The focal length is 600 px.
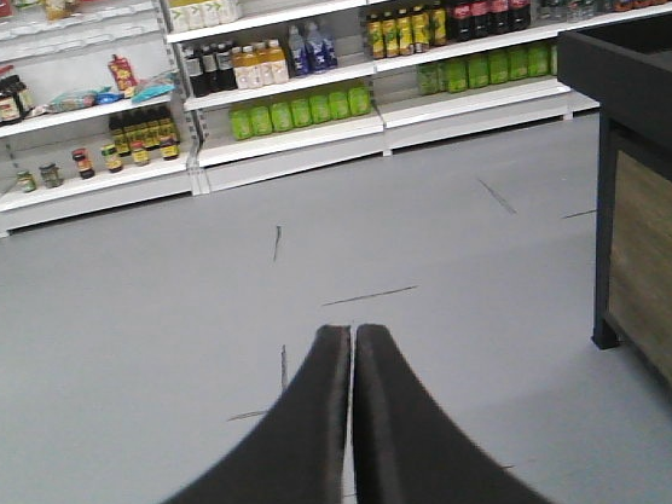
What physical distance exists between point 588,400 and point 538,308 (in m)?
0.357

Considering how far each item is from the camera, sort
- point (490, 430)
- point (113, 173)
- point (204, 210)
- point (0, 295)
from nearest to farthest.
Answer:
1. point (490, 430)
2. point (0, 295)
3. point (204, 210)
4. point (113, 173)

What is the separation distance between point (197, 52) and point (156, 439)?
1.924 metres

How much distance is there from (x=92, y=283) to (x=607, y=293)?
177.0 cm

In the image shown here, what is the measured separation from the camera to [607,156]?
1.218 meters

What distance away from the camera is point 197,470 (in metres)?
1.369

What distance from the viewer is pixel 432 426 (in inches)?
3.21

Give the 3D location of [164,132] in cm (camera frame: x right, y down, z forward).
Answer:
(-86.3, -60.5, 301.8)

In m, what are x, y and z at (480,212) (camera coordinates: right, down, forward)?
(0.536, -0.148, 2.203)

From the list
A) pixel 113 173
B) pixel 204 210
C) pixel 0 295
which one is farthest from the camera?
pixel 113 173

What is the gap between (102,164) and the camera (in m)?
3.039

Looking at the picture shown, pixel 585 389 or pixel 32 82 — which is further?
pixel 32 82

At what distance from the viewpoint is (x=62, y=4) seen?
109.34 inches

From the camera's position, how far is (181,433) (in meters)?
1.487

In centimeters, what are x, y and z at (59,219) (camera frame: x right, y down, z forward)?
(-132.2, -15.9, 291.5)

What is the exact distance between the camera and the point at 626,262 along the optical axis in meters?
1.282

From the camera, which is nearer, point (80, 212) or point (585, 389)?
point (585, 389)

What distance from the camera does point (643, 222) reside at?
114.6 centimetres

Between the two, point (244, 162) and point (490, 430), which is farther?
point (244, 162)

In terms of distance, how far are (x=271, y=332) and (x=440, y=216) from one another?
0.825 m

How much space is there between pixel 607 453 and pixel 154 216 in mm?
2144

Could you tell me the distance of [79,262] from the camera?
8.064 feet

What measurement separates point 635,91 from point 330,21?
2285 mm
